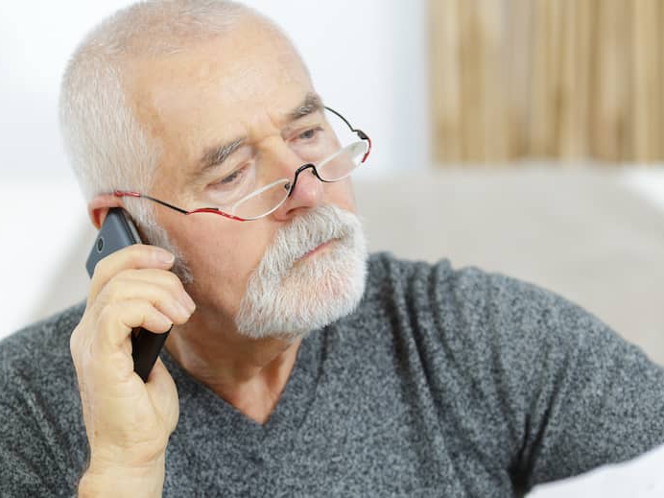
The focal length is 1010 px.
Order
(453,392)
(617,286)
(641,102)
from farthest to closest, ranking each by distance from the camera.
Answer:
(641,102) → (617,286) → (453,392)

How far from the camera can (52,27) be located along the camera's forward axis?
9.28ft

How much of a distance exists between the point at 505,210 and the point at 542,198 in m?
0.09

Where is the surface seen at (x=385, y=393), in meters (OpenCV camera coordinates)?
(0.06, 0.16, 1.12)

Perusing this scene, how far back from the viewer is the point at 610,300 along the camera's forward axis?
5.79ft

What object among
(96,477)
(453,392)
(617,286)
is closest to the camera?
(96,477)

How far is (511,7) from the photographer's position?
2.64 meters

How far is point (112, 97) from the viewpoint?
1.05m

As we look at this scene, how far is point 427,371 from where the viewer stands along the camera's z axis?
113 cm

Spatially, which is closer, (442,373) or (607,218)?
(442,373)

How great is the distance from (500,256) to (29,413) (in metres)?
0.97

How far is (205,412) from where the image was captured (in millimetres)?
1094

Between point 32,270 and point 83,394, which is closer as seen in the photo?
point 83,394

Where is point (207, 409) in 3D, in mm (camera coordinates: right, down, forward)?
(-135, 174, 1094)

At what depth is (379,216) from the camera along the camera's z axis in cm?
186

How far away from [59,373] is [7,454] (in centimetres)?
12

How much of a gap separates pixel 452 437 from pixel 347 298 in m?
0.24

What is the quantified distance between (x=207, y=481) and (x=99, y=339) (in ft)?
0.81

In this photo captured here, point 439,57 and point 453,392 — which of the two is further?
point 439,57

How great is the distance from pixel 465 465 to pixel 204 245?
0.38m

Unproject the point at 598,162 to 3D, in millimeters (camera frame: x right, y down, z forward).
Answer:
(703, -228, 2639)

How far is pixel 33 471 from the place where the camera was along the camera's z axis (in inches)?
40.8

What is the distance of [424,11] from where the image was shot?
2.72m
